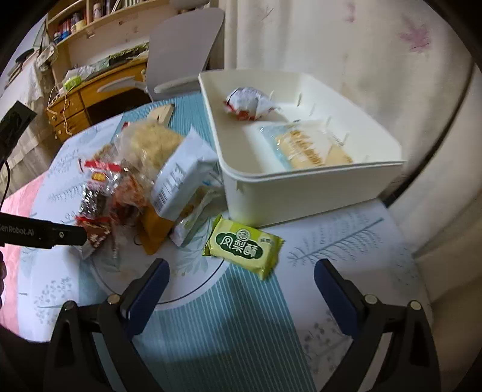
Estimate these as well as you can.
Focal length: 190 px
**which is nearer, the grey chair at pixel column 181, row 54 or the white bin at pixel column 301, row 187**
That's the white bin.

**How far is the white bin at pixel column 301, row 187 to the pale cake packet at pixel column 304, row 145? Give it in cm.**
I get 13.5 cm.

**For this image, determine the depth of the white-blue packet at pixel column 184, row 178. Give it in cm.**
15.1 cm.

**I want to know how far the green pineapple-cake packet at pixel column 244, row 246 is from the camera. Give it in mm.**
It's roughly 166 mm from the lens.

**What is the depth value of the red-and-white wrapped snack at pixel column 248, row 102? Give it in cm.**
That's 28.9 cm.

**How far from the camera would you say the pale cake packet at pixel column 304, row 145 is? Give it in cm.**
Estimated at 24.3 cm.

